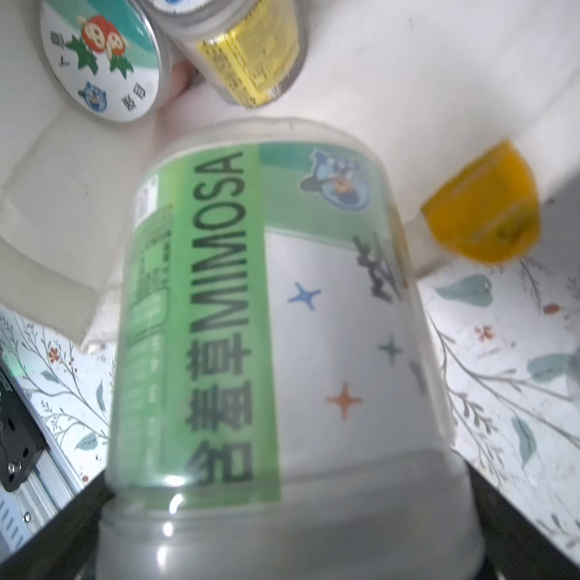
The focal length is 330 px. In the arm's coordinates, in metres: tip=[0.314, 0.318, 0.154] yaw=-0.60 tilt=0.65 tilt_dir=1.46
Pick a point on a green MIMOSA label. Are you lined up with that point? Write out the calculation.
Green MIMOSA label: at (272, 326)
Spot straight below the gripper: (367, 384)
Gap right in the image ≈ 0.007 m (as if seen from straight overhead; perspective puts the point's pixel left of the landing spot)
Gap up in the image ≈ 0.040 m
Image right, in the arm's axes = (cos(yaw), sin(yaw)) = (cos(-0.60), sin(-0.60)) = (0.825, -0.565)
Image up, in the arm's axes = (-sin(yaw), cos(yaw)) = (0.565, 0.825)
Move = gap right · image right + gap up · image up = 0.007 · (0.825, -0.565) + 0.040 · (0.565, 0.825) = (0.028, 0.029) m
Target = tip + move = (0.314, 0.318) + (0.028, 0.029) = (0.342, 0.347) m
Length of the move = √(0.028² + 0.029²) = 0.040 m
Lined up (within 0.02 m)? 0.040 ≥ 0.02, so no
